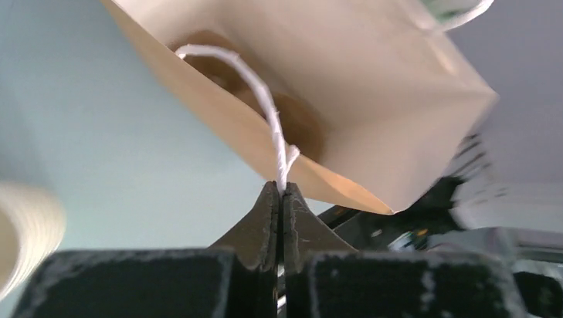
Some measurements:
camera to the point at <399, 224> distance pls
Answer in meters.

The camera is 0.628 m from the point at <399, 224>.

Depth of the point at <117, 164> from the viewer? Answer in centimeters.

About 45.5 cm from the camera.

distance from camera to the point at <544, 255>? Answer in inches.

The point at <544, 255> sits about 30.8 in away.

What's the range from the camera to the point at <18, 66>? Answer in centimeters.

The camera is 42.3 cm from the point at <18, 66>.

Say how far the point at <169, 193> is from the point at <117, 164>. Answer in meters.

Roughly 0.081 m.

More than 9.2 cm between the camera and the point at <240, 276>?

No

